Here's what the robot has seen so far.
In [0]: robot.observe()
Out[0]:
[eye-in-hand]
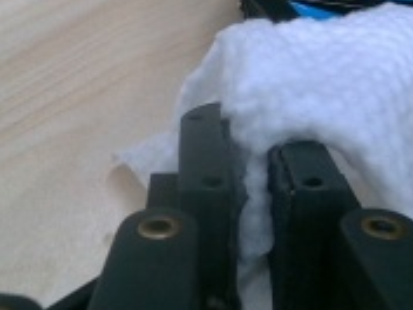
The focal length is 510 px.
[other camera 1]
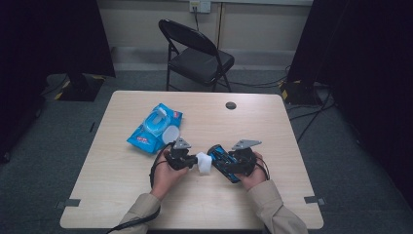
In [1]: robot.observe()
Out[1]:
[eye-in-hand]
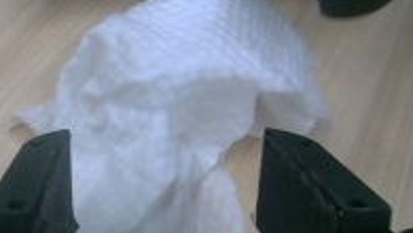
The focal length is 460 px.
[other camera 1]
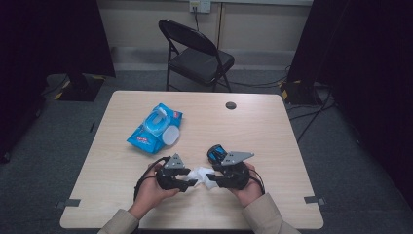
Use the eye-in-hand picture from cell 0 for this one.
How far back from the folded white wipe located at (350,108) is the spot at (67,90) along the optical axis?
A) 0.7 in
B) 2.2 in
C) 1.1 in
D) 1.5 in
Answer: B)
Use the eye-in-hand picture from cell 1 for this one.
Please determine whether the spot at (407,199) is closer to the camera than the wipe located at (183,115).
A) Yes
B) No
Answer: B)
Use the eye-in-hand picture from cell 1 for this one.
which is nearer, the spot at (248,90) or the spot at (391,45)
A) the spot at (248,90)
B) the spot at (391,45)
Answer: A)
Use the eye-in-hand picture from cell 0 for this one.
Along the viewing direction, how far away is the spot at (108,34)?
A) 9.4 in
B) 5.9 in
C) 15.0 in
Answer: B)
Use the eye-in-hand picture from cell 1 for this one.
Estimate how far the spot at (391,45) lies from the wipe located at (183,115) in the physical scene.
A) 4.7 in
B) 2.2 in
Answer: A)
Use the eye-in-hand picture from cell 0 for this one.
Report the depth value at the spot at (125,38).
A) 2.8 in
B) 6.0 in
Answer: B)
